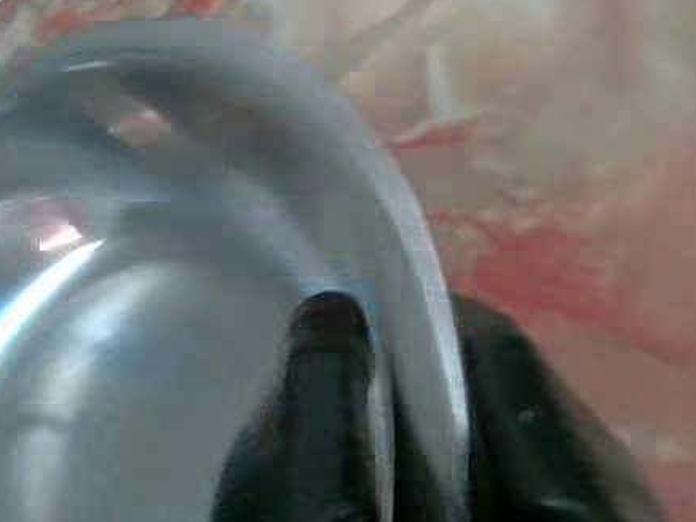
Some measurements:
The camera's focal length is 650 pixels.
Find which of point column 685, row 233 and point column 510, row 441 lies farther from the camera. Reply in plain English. Farther: point column 685, row 233
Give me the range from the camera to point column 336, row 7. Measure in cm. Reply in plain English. About 21.1cm.
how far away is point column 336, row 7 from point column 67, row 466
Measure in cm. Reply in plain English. Just about 15.8cm.
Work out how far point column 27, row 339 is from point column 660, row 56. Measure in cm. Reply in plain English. 16.2cm
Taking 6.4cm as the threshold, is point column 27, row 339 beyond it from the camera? yes
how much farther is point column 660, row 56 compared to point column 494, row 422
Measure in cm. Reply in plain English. It's 8.2cm deeper.
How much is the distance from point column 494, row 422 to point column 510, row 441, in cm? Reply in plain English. That's roughly 0.3cm.
